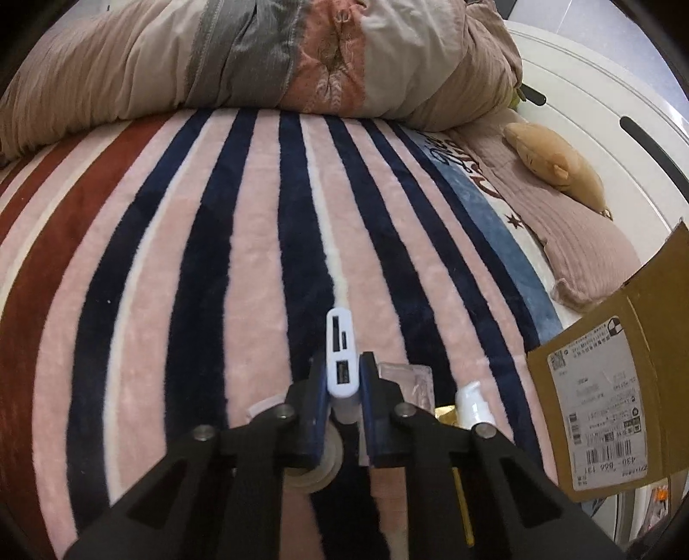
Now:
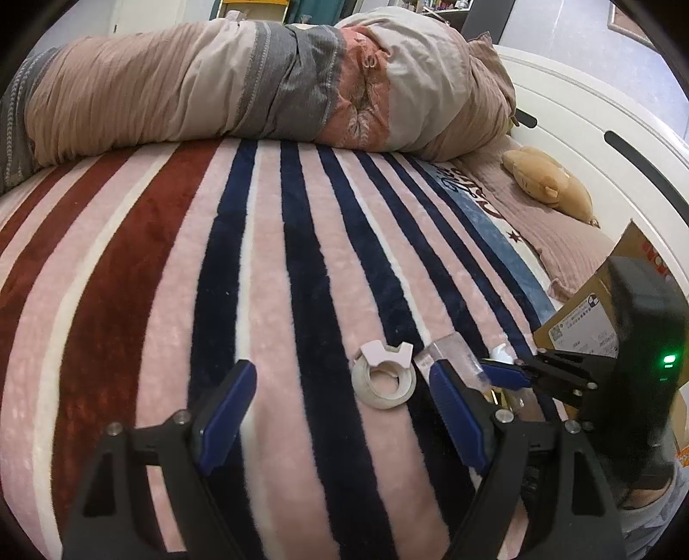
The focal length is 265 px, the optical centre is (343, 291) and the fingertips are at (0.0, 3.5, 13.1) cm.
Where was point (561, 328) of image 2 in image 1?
[566, 355]
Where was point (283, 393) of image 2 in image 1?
[145, 435]
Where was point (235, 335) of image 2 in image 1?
[109, 354]
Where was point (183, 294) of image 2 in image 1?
[72, 302]
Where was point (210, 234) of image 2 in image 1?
[119, 224]
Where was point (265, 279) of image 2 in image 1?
[153, 282]
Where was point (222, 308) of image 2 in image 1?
[102, 320]
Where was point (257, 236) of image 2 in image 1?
[163, 223]
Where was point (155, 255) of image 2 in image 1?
[64, 254]
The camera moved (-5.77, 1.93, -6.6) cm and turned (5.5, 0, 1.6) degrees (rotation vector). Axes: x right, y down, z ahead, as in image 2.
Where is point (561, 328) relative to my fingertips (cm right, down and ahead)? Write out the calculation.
In image 1: (566, 355)
Lens distortion: too large to triangulate
Depth by eye ≈ 20.4 cm
Right of the camera ≈ 22.8 cm
Down from the camera ≈ 3.9 cm
From the fingertips = (right, down, depth) − fingertips = (22.8, 3.9, 20.4) − (0.0, 3.5, 13.1) = (22.8, 0.4, 7.3) cm
Would closing now pinch that exact spot? no
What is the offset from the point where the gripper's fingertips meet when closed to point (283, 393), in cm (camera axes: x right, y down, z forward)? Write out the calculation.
In image 1: (145, 435)
Lens distortion: too large to triangulate
Depth by eye ≈ 14.5 cm
Right of the camera ≈ -3.5 cm
Down from the camera ≈ 6.0 cm
From the fingertips = (right, down, depth) − fingertips = (-3.5, 6.0, 14.5) − (0.0, 3.5, 13.1) = (-3.5, 2.5, 1.4) cm
Would closing now pinch that exact spot? no
